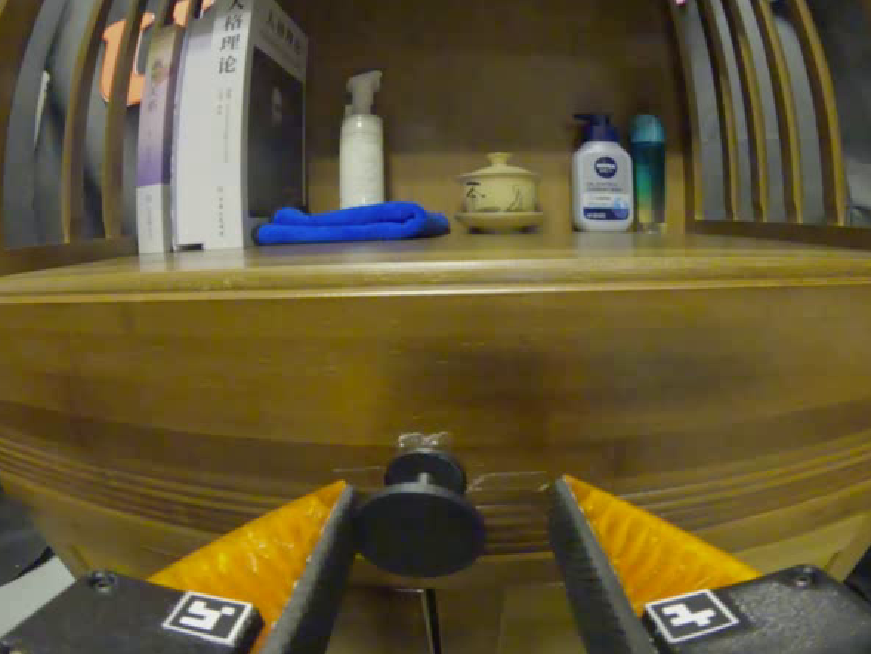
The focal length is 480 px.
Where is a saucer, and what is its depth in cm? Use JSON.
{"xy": [502, 222], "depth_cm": 39.9}
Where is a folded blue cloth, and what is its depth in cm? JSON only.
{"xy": [351, 225], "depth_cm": 33.7}
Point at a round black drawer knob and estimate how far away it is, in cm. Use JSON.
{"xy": [419, 524], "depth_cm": 11.3}
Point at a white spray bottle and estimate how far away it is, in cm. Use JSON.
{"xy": [361, 141], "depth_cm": 42.1}
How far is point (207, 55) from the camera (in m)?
0.29
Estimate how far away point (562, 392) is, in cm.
13.6
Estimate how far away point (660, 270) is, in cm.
13.1
